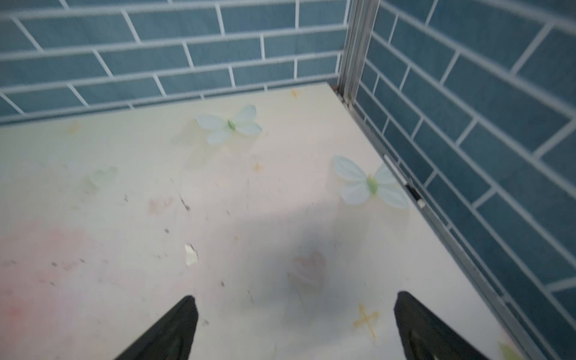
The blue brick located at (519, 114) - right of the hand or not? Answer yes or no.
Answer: yes
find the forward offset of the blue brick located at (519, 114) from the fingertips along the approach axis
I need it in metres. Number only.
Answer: 0.146
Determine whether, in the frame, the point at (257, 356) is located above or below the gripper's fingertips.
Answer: below
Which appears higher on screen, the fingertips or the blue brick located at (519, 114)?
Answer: the blue brick located at (519, 114)
